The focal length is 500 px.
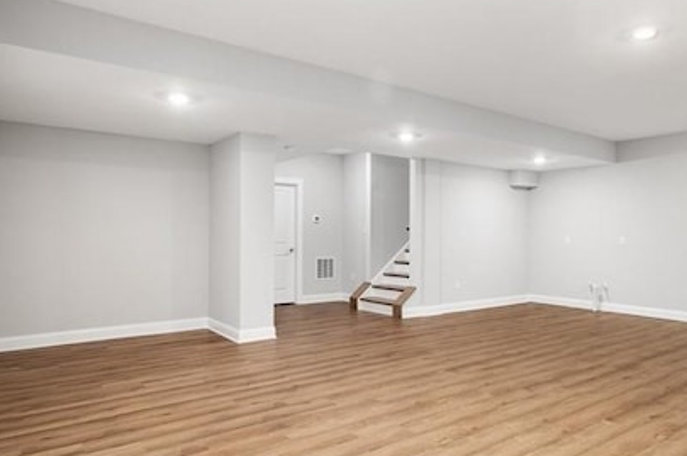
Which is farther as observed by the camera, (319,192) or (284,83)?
(319,192)

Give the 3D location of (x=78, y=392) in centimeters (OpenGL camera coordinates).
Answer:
(-199, -125, -389)

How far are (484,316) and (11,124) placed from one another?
6.35 m

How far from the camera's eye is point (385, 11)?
10.6ft

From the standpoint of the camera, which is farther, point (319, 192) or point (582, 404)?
point (319, 192)

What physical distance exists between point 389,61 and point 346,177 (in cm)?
514

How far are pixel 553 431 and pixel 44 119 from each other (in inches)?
209

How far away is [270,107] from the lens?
4.45 meters

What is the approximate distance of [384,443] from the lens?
2857mm

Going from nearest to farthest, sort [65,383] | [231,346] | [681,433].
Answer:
[681,433] → [65,383] → [231,346]

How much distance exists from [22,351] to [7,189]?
1.66 meters

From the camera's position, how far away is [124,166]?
5.88 metres

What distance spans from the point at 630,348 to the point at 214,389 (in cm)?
424

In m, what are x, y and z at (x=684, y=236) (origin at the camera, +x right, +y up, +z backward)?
(4.77, -0.12, -6.67)

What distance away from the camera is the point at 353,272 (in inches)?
361

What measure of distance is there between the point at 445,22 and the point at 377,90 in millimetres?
1385

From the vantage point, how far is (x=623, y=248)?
291 inches

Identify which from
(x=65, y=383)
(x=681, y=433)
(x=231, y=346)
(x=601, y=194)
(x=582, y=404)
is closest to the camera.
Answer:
(x=681, y=433)

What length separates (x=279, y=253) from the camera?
28.2 ft

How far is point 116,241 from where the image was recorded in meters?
5.83

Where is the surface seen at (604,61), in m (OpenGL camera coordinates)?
(2.20, 1.39, -4.05)

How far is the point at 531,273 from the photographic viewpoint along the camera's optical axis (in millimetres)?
8778

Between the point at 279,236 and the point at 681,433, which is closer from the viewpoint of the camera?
the point at 681,433
